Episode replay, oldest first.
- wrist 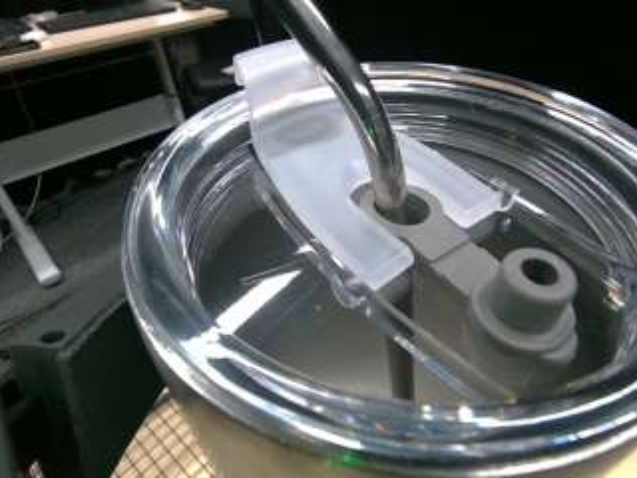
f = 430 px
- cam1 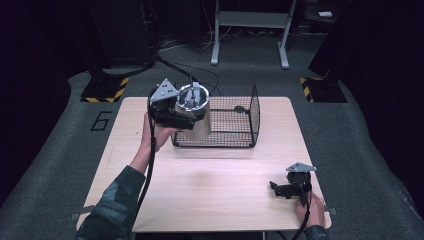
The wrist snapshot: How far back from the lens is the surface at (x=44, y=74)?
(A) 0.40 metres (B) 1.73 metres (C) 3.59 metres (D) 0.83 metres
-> B
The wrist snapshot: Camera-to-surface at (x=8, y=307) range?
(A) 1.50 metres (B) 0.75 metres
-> A
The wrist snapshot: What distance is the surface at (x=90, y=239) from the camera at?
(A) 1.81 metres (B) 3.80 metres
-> A
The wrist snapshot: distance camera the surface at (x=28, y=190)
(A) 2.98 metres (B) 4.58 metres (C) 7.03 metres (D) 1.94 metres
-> D
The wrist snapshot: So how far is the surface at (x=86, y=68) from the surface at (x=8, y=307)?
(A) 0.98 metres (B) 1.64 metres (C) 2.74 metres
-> A
